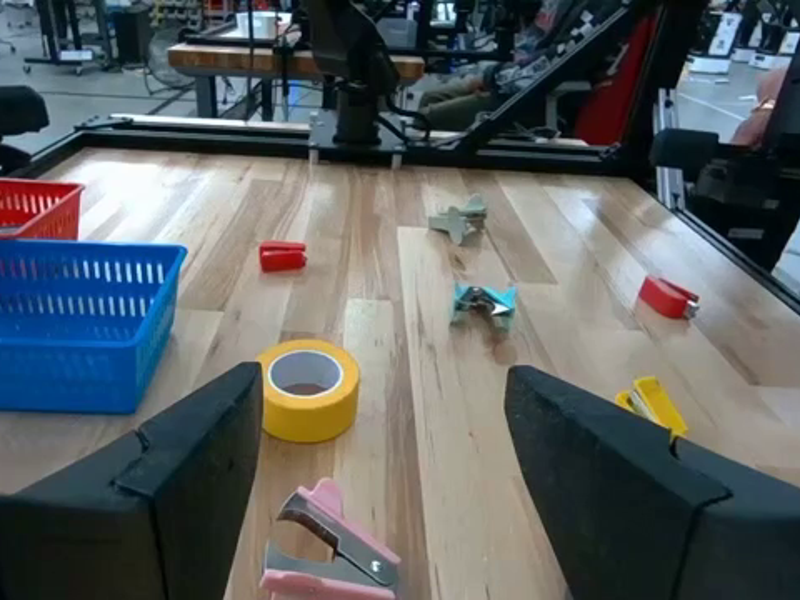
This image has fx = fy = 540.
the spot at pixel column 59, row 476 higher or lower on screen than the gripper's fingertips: Lower
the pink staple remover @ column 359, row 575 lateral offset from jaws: Left: 0.2 cm
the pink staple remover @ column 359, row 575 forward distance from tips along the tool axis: 7.2 cm
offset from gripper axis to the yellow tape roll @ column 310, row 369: Left: 2.7 cm, then down: 8.9 cm
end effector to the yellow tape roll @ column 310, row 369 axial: 19.1 cm
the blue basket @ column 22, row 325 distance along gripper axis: 24.6 cm
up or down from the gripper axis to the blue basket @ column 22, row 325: Down
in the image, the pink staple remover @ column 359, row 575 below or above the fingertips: Below
